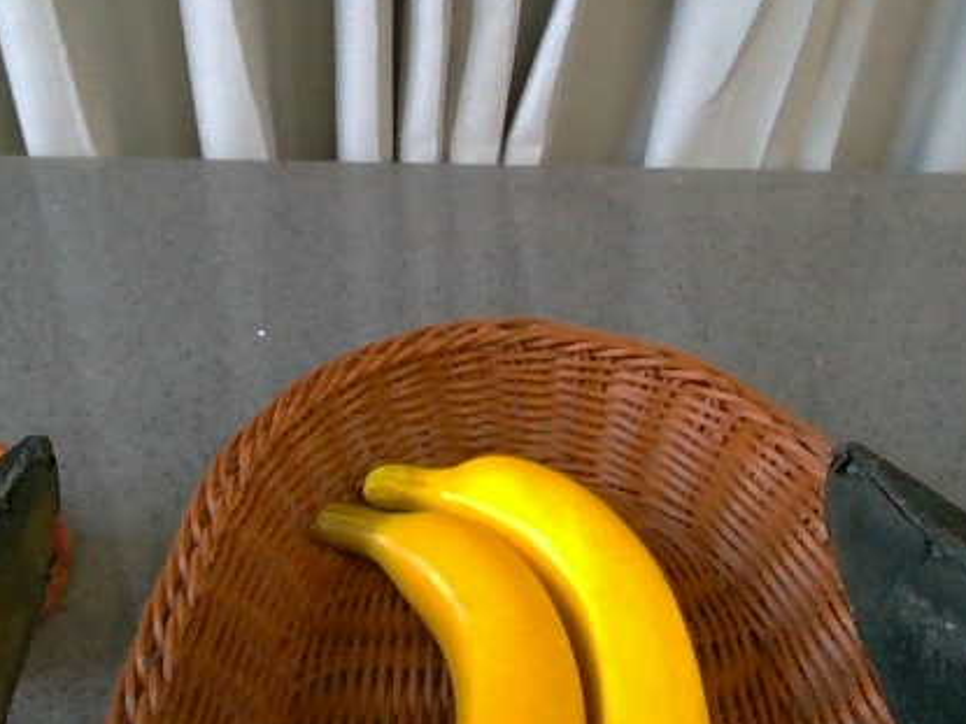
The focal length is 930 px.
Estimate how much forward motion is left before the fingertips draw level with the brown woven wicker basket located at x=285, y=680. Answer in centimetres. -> roughly 12.2 cm
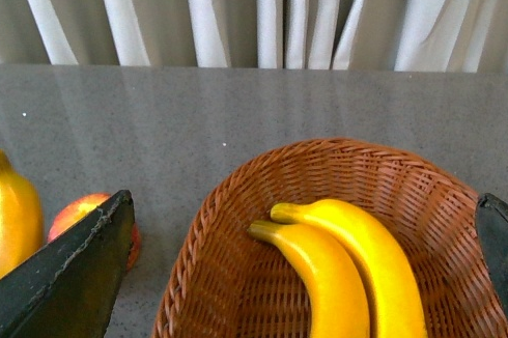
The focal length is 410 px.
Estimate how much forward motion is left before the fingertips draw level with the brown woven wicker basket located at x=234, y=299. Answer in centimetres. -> roughly 12.2 cm
